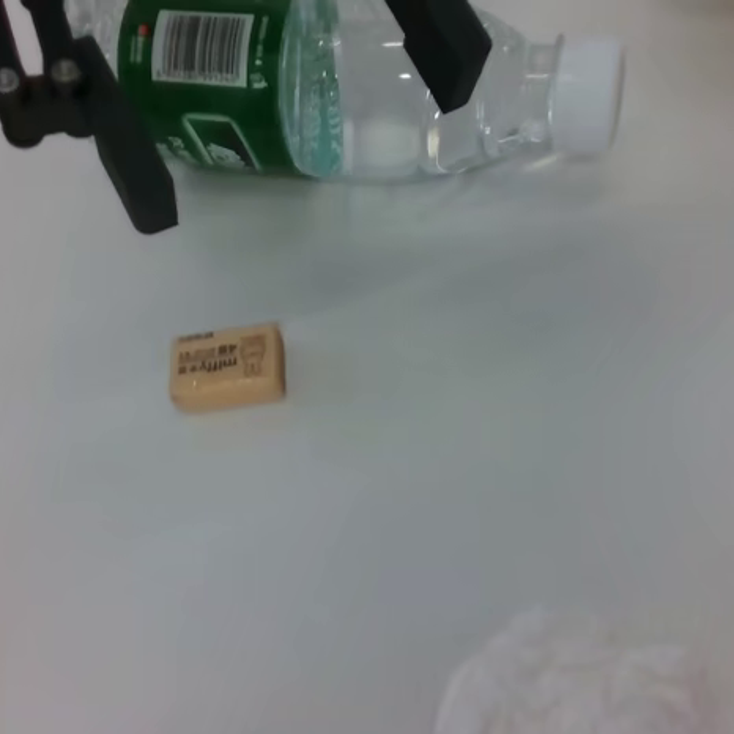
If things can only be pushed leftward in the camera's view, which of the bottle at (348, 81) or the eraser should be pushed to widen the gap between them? the eraser
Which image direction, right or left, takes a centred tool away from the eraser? right
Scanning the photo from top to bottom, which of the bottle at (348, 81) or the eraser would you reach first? the bottle
